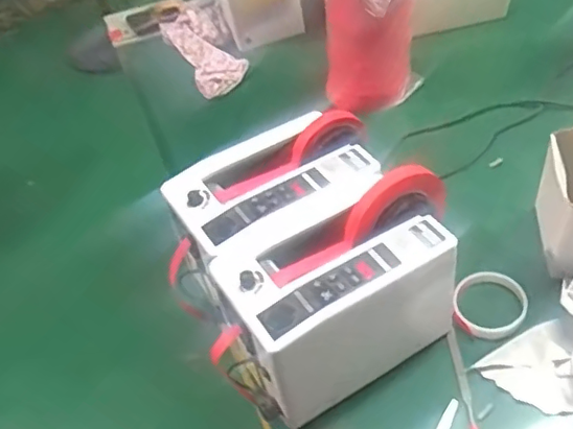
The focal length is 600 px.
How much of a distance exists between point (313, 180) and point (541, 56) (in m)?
0.590

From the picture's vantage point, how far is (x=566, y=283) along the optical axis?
2.070ft

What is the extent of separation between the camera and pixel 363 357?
60.7 cm

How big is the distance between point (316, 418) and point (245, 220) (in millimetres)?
212

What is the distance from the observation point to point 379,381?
0.620 m

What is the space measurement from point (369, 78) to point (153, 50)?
434 millimetres

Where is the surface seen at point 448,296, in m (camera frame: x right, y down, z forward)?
(0.168, 0.086, 0.610)

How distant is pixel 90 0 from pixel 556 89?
227.6 cm

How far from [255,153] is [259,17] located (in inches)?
20.04

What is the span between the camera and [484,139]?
0.858 metres

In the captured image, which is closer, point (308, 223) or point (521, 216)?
point (308, 223)

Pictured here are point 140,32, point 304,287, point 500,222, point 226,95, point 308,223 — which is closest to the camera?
point 304,287

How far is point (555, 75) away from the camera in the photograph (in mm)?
953

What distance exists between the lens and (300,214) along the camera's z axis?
24.43 inches

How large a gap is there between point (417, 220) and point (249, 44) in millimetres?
645

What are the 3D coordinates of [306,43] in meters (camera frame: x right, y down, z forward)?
(0.039, -0.305, 1.107)

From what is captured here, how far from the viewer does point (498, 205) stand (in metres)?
0.780

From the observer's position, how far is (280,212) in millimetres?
625

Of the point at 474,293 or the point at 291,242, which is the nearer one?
the point at 291,242

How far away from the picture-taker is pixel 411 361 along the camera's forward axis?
62.9 centimetres

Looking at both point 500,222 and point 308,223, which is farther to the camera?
point 500,222

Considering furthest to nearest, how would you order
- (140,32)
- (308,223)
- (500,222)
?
1. (140,32)
2. (500,222)
3. (308,223)

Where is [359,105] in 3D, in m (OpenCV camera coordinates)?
(0.115, -0.170, 0.954)
